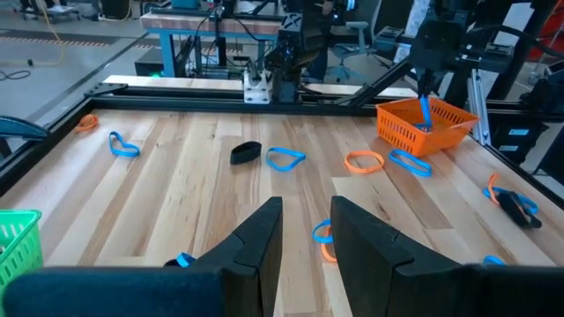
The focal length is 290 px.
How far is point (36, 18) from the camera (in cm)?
450.5
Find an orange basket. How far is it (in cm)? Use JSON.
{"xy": [427, 142], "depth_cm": 45.1}
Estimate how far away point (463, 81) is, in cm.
57.0
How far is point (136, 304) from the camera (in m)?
0.036
